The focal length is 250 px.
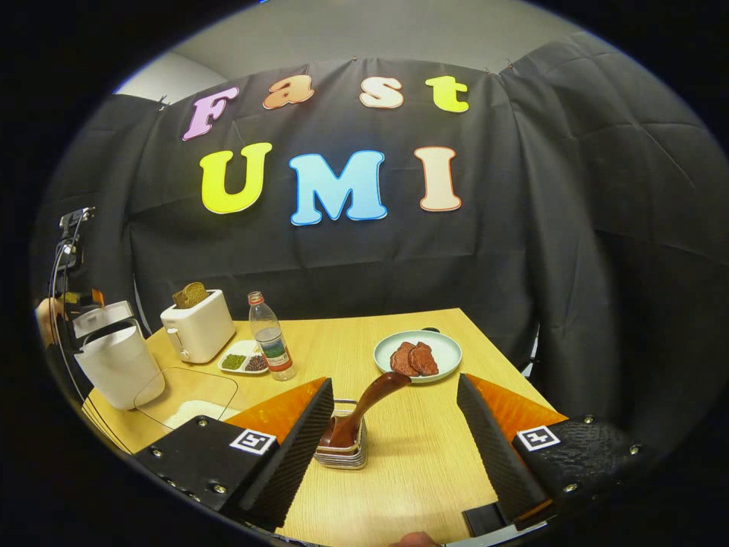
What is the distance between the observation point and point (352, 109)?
798mm

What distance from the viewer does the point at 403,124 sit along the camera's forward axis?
2.652 ft

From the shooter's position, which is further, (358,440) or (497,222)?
(497,222)

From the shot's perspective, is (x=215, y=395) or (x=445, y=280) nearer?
(x=215, y=395)

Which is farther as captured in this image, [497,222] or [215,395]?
[497,222]

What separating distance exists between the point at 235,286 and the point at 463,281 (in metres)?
0.926

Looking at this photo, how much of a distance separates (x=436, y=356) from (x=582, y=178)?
0.864 metres

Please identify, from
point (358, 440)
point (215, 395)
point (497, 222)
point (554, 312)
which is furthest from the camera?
point (497, 222)

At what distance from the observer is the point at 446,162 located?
823 mm

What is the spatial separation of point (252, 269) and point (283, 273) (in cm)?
13.7

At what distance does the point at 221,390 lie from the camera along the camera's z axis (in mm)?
429

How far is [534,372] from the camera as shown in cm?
76.6

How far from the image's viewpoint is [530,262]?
0.806m

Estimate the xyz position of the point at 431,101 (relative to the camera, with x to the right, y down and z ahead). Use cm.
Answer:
(26.0, -86.3, 78.2)

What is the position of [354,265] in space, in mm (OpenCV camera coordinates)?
(-39, -34, 908)

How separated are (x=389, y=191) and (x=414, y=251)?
0.274m

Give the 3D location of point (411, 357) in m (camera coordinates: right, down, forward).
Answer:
(0.100, 0.208, 0.494)

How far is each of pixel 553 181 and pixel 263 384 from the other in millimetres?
1197

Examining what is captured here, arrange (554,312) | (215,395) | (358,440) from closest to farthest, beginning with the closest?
(358,440) → (215,395) → (554,312)

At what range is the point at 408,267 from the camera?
35.44 inches

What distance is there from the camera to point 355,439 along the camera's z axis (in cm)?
23.4

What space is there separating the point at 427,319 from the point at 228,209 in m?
0.889

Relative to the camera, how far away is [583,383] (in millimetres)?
525
